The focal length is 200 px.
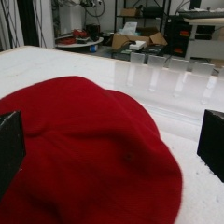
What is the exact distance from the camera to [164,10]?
9.750 feet

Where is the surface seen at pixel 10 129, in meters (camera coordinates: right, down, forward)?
(-0.042, 0.007, 0.081)

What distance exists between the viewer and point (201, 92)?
11.75 inches

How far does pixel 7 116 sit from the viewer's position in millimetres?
81

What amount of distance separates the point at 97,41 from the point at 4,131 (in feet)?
10.495

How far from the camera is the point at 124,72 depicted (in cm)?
34.0

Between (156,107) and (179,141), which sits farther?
(156,107)

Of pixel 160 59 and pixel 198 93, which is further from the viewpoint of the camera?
pixel 160 59

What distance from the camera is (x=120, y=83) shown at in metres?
0.353

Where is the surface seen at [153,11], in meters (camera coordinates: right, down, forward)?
(0.560, -1.375, 2.842)

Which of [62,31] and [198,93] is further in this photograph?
[62,31]

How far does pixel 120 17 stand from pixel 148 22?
44.0 cm

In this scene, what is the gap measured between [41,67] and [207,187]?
1.448 ft

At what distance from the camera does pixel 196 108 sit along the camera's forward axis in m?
0.311

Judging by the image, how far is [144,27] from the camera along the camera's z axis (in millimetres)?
2915

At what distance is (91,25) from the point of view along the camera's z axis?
3.321 m

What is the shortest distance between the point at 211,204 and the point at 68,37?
3085 millimetres
